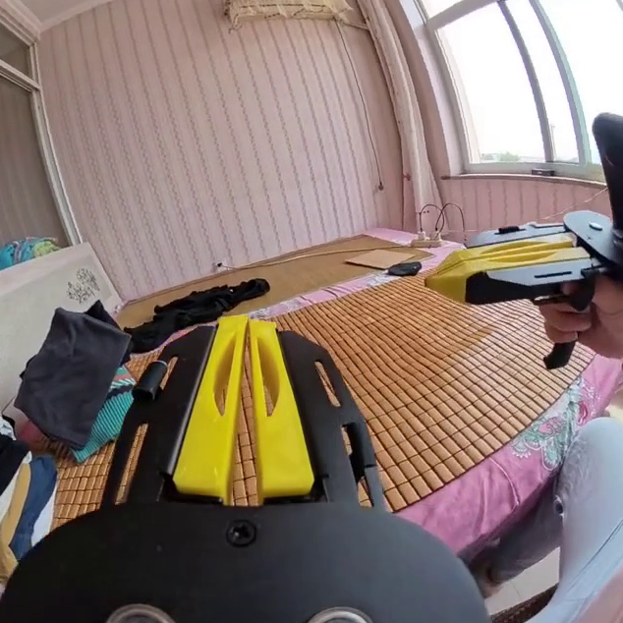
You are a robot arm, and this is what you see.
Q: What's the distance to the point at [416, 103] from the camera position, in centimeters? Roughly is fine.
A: About 189 cm from the camera.
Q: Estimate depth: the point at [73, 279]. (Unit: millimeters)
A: Approximately 1322 mm.
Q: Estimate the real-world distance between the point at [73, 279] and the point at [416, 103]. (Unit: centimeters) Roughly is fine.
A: I'd say 295 cm.
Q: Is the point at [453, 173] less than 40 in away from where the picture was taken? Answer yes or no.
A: No
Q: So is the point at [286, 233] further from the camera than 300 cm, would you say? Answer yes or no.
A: No
